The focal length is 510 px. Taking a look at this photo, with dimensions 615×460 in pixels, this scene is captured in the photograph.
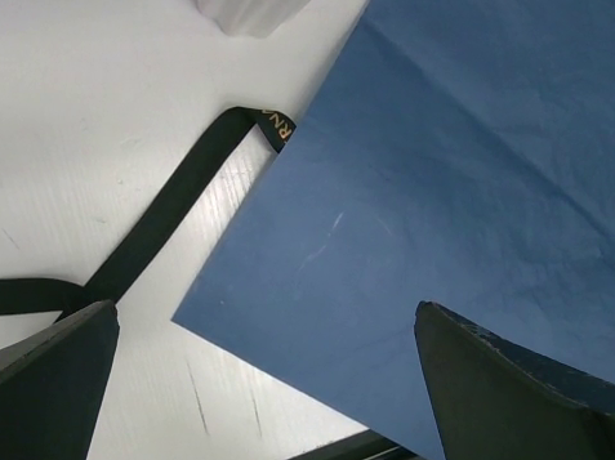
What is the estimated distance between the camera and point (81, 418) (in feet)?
0.383

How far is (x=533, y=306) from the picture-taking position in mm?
460

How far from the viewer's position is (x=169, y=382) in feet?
1.161

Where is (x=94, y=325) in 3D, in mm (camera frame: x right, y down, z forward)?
(-55, 25, 126)

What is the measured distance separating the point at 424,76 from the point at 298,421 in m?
0.288

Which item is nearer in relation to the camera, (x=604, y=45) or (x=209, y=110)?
(x=209, y=110)

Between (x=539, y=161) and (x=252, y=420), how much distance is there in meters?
0.326

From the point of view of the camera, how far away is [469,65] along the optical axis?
42.3 centimetres

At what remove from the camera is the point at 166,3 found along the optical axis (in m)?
0.339

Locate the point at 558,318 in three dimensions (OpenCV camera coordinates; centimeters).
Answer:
(22.8, 8.1, 47.2)

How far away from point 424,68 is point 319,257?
17.0 centimetres

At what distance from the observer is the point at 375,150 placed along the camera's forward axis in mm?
393

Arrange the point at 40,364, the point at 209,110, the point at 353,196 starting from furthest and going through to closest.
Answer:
the point at 353,196 → the point at 209,110 → the point at 40,364

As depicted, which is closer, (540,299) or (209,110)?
(209,110)

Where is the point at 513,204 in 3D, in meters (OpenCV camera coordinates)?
(0.175, -0.021, 0.445)

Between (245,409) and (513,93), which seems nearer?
(245,409)

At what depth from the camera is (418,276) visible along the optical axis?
0.414m

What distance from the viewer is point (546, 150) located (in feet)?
1.493

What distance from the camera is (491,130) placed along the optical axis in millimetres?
434

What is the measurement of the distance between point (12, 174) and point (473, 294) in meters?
0.363

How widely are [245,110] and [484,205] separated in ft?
0.708

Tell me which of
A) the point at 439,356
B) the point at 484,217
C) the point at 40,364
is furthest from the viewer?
the point at 484,217

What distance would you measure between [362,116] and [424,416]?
253mm
